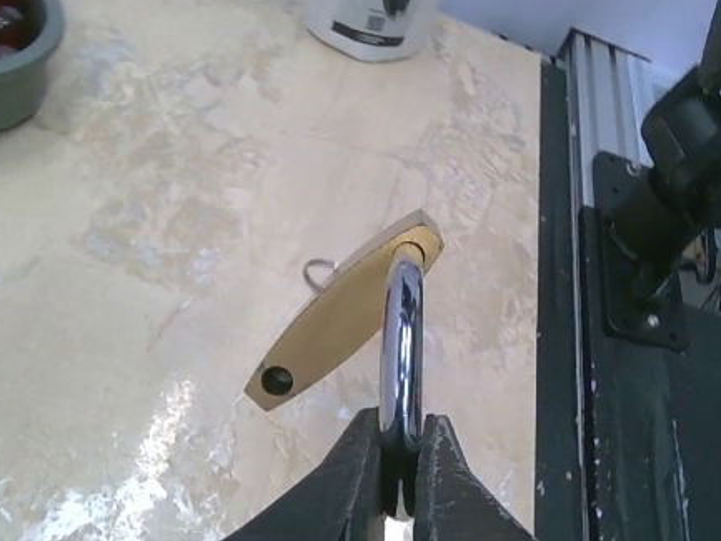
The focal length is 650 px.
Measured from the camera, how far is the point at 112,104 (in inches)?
18.54

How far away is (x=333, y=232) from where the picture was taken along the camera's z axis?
0.45 meters

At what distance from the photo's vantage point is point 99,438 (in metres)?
0.34

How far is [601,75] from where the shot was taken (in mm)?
662

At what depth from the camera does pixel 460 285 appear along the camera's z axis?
453 millimetres

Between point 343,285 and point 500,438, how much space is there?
0.844ft

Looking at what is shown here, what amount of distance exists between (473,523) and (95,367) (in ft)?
1.04

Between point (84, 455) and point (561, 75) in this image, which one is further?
point (561, 75)

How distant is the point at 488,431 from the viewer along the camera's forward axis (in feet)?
1.28

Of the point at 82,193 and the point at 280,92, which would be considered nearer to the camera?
the point at 82,193

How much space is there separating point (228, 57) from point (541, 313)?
0.31 meters

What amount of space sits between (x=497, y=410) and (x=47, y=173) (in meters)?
0.31

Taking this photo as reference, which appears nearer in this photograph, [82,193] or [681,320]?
[82,193]

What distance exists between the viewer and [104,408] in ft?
1.13

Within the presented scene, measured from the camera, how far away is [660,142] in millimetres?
433

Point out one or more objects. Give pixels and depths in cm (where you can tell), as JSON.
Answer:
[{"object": "shackle", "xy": [405, 333], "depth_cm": 12.7}, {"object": "thin wire ring", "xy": [317, 268]}]

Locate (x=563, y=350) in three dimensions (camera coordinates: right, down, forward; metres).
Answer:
(0.143, 0.056, 0.443)

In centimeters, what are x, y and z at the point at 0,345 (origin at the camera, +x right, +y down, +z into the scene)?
(-18.3, 3.9, 35.2)
